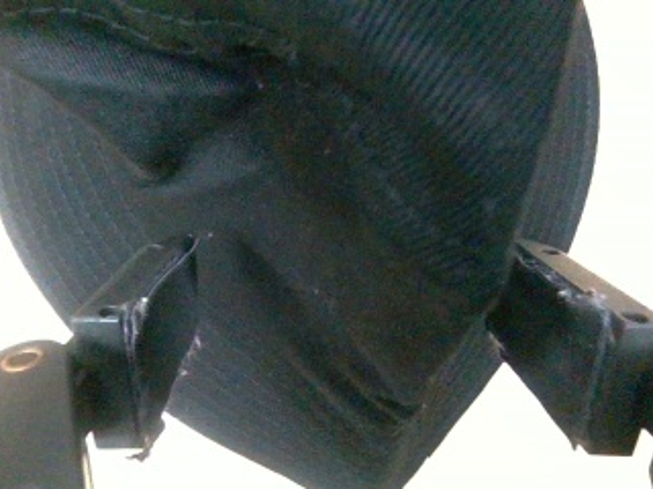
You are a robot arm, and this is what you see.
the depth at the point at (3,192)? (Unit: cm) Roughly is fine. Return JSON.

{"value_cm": 16}

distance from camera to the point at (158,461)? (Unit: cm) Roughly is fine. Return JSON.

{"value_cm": 17}

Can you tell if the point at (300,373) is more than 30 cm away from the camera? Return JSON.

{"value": false}

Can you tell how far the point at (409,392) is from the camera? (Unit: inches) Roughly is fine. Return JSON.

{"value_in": 6}

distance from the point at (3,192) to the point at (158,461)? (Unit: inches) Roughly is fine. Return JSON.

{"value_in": 5}

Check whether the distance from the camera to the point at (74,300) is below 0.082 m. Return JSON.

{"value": false}

